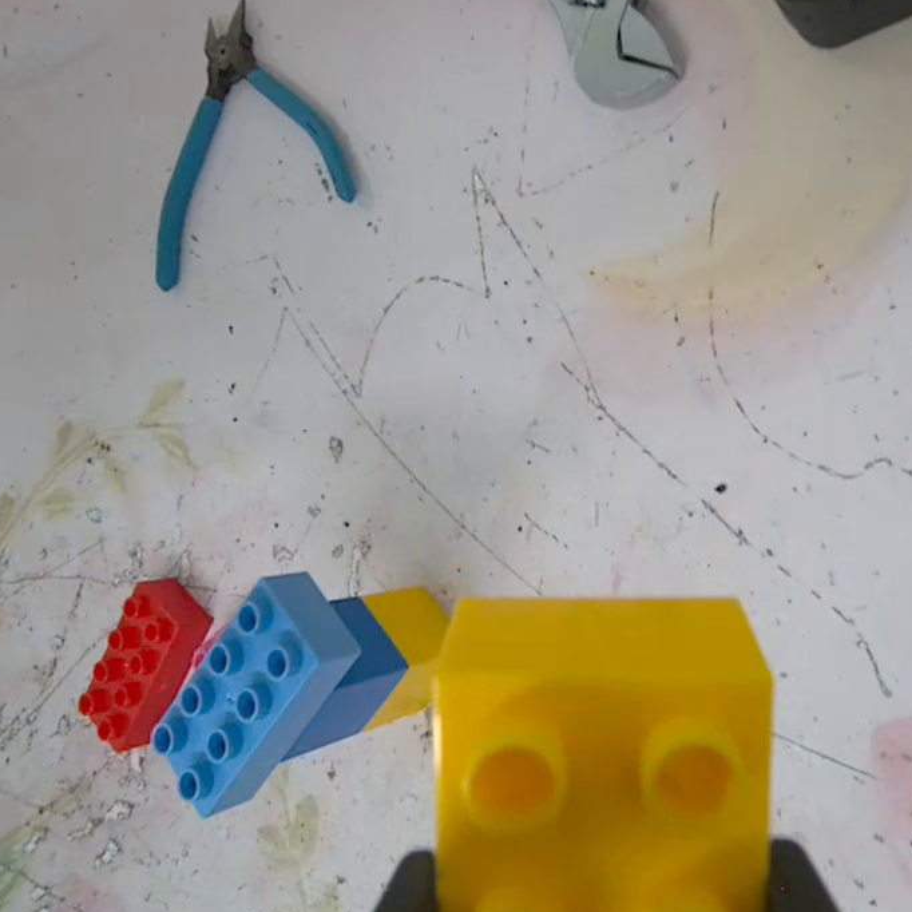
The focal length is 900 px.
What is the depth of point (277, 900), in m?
0.372
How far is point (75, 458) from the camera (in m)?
0.451
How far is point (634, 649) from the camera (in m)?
0.090
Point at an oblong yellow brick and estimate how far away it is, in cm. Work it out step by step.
Pixel: (601, 713)
Edges: (437, 902), (764, 902)
Apparent span = 764 − 437 = 327 px
Real span ≈ 3.1 cm
Distance = focal length × real span / apparent span = 900 × 3.1 / 327 = 8.5 cm
